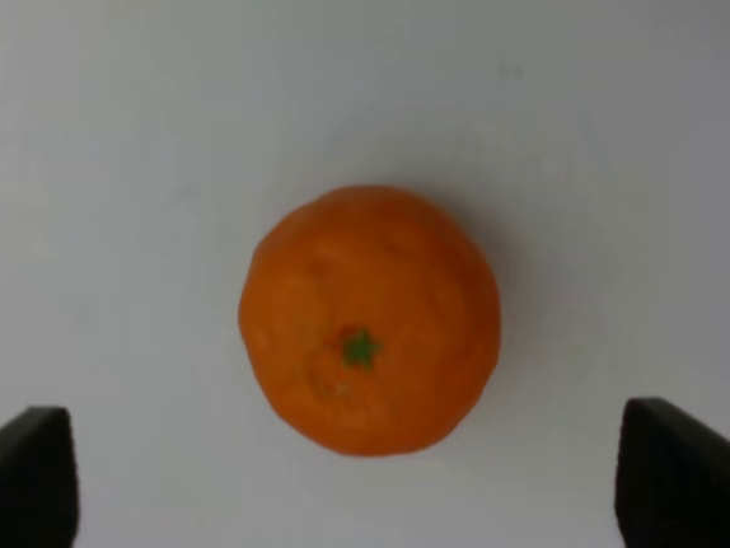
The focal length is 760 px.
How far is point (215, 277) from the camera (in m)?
0.26
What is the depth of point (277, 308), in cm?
19.2
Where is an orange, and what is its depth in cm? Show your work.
Pixel: (369, 315)
Edges: (369, 187), (369, 454)
Size in pixels = 454 - 187 = 267 px
Real size ~ 7.1 cm
Distance = focal length * real size / size in pixels = 760 * 7.1 / 267 = 20.2 cm
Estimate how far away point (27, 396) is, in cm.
26.6
